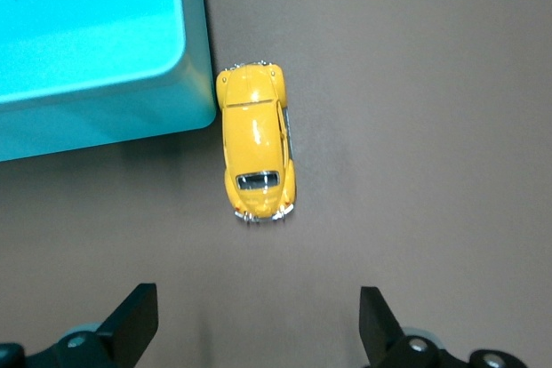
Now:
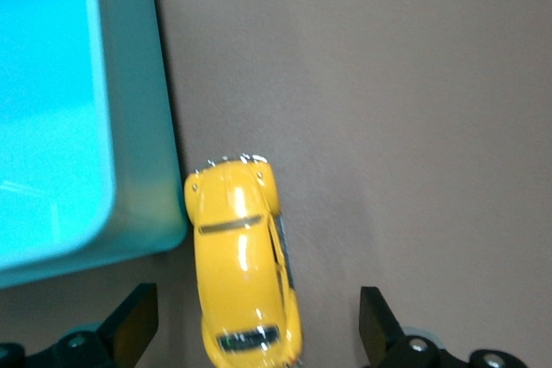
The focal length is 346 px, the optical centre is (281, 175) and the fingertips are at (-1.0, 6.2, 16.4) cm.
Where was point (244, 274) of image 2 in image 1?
[257, 135]
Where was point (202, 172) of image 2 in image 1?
[230, 70]
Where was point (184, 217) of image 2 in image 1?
[214, 103]
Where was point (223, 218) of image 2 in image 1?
[244, 100]
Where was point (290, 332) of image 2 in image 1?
[286, 185]
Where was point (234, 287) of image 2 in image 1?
[249, 142]
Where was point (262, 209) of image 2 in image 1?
[273, 96]
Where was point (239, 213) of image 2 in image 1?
[256, 98]
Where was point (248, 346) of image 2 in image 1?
[257, 188]
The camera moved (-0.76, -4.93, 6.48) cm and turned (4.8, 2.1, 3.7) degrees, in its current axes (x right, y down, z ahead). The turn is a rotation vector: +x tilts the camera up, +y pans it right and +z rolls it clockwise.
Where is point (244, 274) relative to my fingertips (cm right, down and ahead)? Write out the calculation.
In image 1: (257, 135)
Lens distortion: small
Without the rotation = (257, 135) rotated by (-4.8, -2.1, -3.7) degrees = (243, 166)
Parallax in y = 166 - 274 = -108 px
Pixels from centre = 166 - 175 = -9 px
Depth = (focal length · move down - pixels from centre · move ahead) / parallax = (346 · (-4.93) - (-9) · 6.48) / (-108) = (-1705.78 - (-58.32)) / (-108) = -1647.46 / (-108) = 15.3 cm
Right of the camera = (x - centre x) · depth / focal length = (244 - 281) · 15.3 / 346 = -1.6 cm
Down from the camera = (y - centre y) · depth / focal length = (274 - 175) · 15.3 / 346 = 4.4 cm
Offset = (right, down, depth) - fingertips = (-1.6, 4.4, 15.3) - (-1.0, 6.2, 16.4) = (-0.6, -1.8, -1.1) cm
Between the fingers? no
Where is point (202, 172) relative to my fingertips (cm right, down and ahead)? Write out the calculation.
In image 1: (230, 70)
Lens distortion: small
Without the rotation = (230, 70) rotated by (-4.8, -2.1, -3.7) degrees = (213, 104)
Parallax in y = 104 - 172 = -68 px
Pixels from centre = 104 - 175 = -71 px
Depth = (focal length · move down - pixels from centre · move ahead) / parallax = (346 · (-4.93) - (-71) · 6.48) / (-68) = (-1705.78 - (-460.08)) / (-68) = -1245.7 / (-68) = 18.3 cm
Right of the camera = (x - centre x) · depth / focal length = (202 - 281) · 18.3 / 346 = -4.2 cm
Down from the camera = (y - centre y) · depth / focal length = (172 - 175) · 18.3 / 346 = -0.2 cm
Offset = (right, down, depth) - fingertips = (-4.2, -0.2, 18.3) - (-1.0, 6.2, 16.4) = (-3.2, -6.4, 1.9) cm
Between the fingers? no
